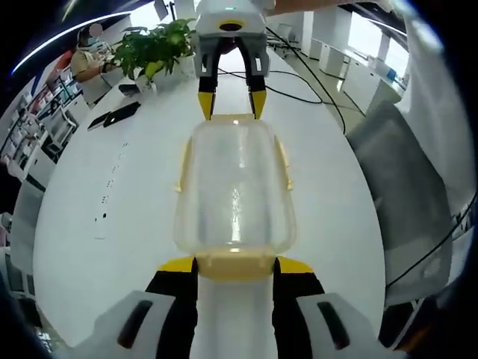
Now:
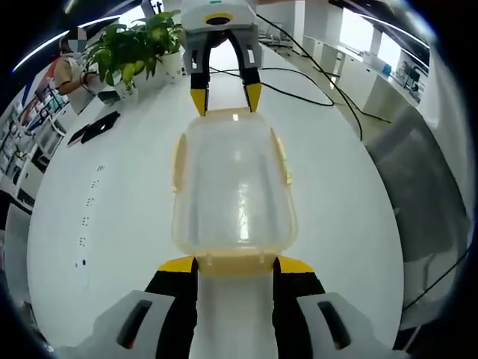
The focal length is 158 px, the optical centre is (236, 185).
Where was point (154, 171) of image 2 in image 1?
[174, 146]
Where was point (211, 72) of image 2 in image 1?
[220, 73]
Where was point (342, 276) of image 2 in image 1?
[315, 229]
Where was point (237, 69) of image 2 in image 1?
[244, 73]
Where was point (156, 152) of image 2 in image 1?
[175, 134]
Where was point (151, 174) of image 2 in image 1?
[171, 148]
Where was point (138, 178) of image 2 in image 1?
[160, 151]
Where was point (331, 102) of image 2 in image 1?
[321, 101]
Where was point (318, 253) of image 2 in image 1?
[294, 207]
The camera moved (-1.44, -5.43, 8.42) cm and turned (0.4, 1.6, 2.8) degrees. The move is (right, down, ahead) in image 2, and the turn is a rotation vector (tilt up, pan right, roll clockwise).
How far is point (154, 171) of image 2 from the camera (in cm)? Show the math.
In image 1: (174, 146)
Lens distortion: too large to triangulate
Depth ≈ 24.4 cm
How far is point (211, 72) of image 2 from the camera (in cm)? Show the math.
In image 1: (220, 73)
Lens distortion: too large to triangulate
Depth ≈ 45.1 cm
